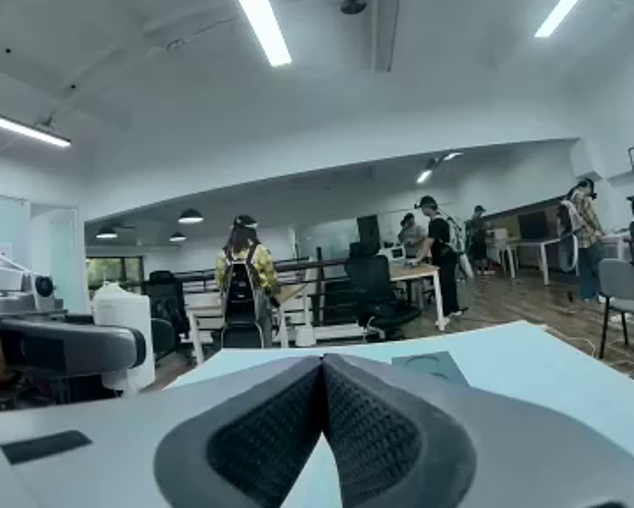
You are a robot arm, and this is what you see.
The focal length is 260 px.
1. I'd like the distance from the camera to point (445,185).
About 4.70 m
2. Need to know if point (209,145) is further from the camera than point (250,62).
Yes
3. What is the true 3D distance from point (264,32) to point (489,208)?
About 4.90 m
4. Seen from the camera, which is farther off, point (489,208) or point (264,32)?
Point (489,208)
5. Quick one: depth of point (148,123)?
About 3.49 m
6. Is point (246,83) at less than 7 m from the camera?
Yes
